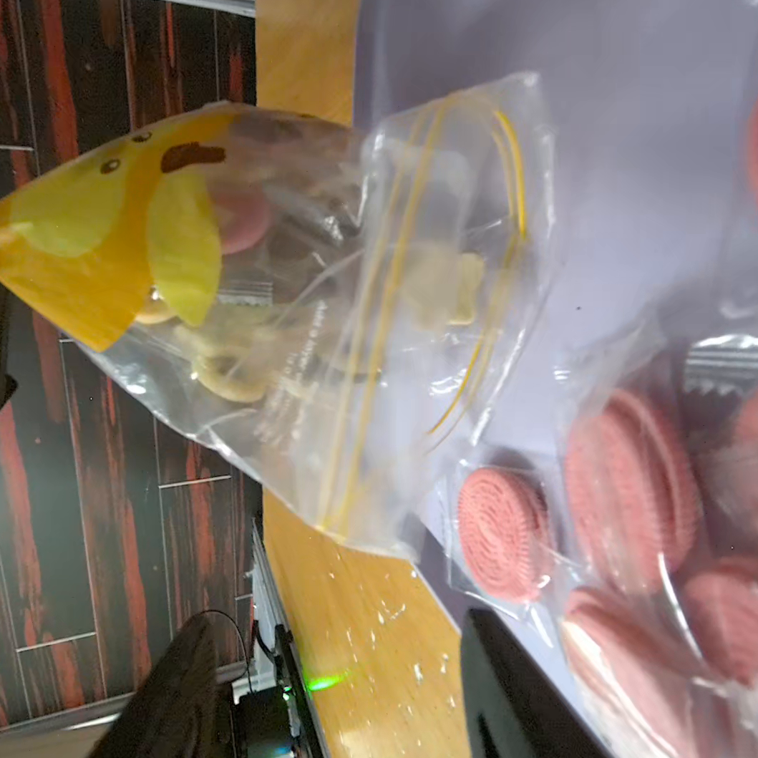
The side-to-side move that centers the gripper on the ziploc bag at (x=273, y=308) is 2cm to the left.
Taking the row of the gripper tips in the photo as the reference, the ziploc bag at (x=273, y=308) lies above it.
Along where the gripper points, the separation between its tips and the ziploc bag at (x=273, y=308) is 8cm.
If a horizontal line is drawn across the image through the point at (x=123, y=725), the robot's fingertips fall above it.
